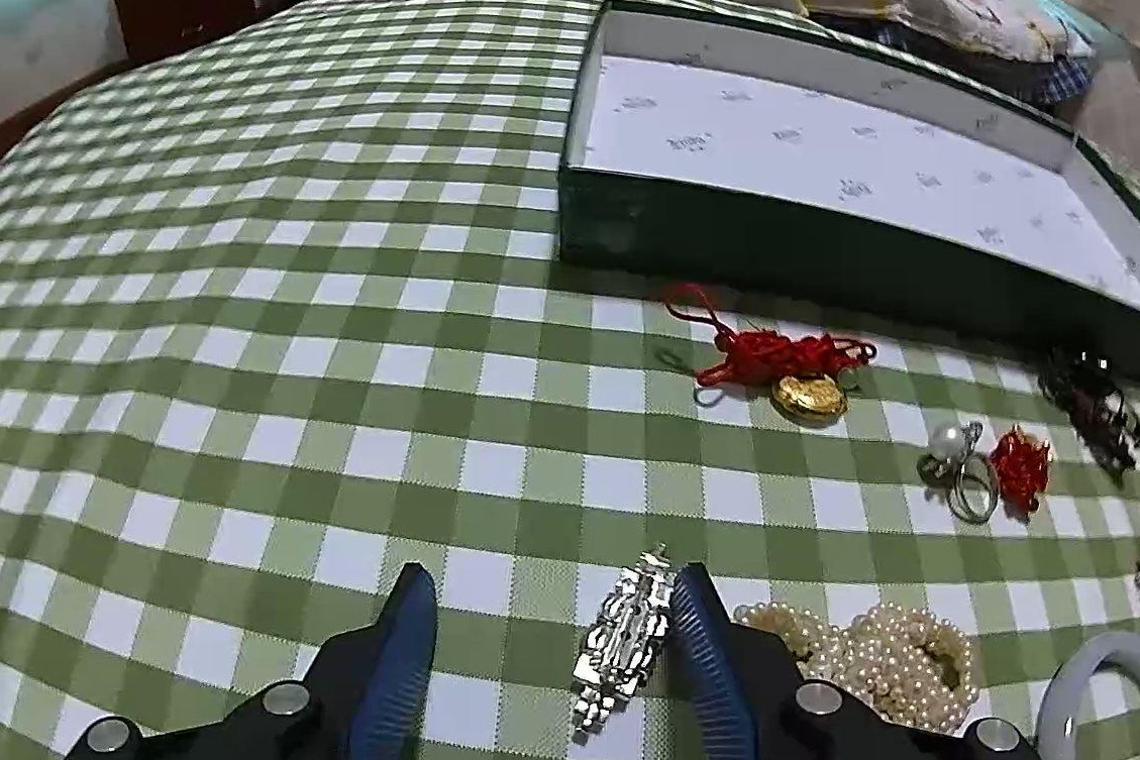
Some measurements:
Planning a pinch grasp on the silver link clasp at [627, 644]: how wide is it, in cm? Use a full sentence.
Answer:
The silver link clasp at [627, 644] is approximately 1.6 cm in width.
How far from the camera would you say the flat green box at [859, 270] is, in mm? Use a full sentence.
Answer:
The flat green box at [859, 270] is at a depth of 176 mm.
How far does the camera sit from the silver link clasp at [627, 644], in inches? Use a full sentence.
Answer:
The silver link clasp at [627, 644] appears at a camera distance of 4.9 in.
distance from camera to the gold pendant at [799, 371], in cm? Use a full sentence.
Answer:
The gold pendant at [799, 371] appears at a camera distance of 16.4 cm.
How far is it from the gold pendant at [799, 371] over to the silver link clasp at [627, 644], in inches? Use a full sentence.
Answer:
distance from the gold pendant at [799, 371] to the silver link clasp at [627, 644] is roughly 3.5 in
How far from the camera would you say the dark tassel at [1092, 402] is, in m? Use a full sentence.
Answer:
The z-distance from the camera to the dark tassel at [1092, 402] is 0.161 m.
